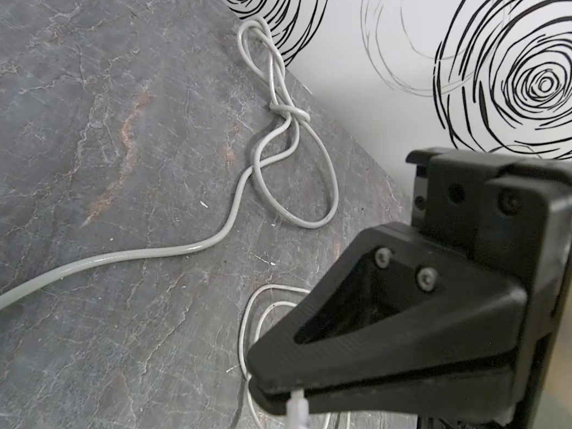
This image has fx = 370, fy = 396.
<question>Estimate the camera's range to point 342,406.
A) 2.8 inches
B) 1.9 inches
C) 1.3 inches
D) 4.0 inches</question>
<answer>D) 4.0 inches</answer>
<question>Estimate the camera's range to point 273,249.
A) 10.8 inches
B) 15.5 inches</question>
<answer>B) 15.5 inches</answer>
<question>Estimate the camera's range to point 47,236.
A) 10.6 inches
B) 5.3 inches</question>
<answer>A) 10.6 inches</answer>
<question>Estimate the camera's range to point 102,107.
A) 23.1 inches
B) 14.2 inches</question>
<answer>B) 14.2 inches</answer>
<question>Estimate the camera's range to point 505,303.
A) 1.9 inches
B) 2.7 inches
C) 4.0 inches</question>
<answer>C) 4.0 inches</answer>
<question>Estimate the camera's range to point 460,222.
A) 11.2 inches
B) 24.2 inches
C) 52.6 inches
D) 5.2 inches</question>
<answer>D) 5.2 inches</answer>
